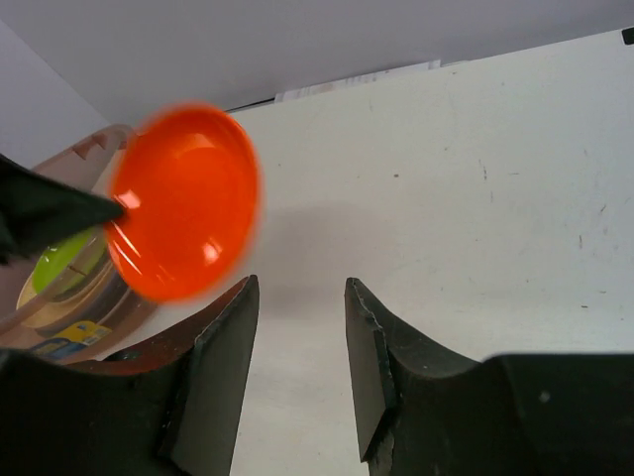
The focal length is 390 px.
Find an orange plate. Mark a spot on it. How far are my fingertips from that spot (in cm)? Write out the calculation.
Where the fingertips would meet: pixel (300, 287), depth ≈ 14.9 cm
Orange plate: pixel (185, 182), depth ≈ 30.7 cm
Forward = object depth - fingertip depth = 30.7 - 14.9 = 15.8 cm
Right of the fingertips ≈ -9.8 cm
Down from the fingertips ≈ -6.5 cm
Total distance = √(forward² + right² + down²) = √(15.8² + (-9.8)² + (-6.5)²) = 19.7 cm
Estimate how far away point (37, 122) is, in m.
0.811
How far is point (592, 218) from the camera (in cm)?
38.7
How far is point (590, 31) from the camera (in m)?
0.548
